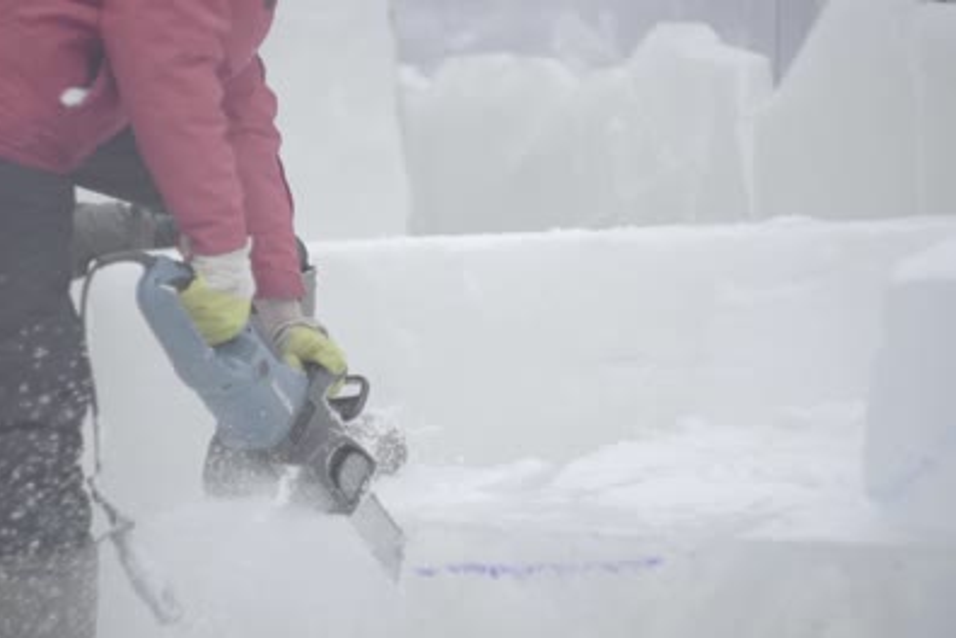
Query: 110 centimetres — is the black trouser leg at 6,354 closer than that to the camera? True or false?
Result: false
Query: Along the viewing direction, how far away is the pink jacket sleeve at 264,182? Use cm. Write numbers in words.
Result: two hundred twenty-four centimetres
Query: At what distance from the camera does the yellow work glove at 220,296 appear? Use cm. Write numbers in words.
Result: one hundred ninety-four centimetres
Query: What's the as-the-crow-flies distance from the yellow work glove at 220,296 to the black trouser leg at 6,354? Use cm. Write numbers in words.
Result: thirty-one centimetres
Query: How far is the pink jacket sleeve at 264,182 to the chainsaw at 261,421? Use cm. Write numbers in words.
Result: forty-five centimetres
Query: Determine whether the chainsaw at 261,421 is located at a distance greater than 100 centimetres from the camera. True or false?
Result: true
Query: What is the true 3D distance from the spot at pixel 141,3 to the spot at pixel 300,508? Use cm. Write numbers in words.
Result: seventy-eight centimetres
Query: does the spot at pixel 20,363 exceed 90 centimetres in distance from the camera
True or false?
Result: true
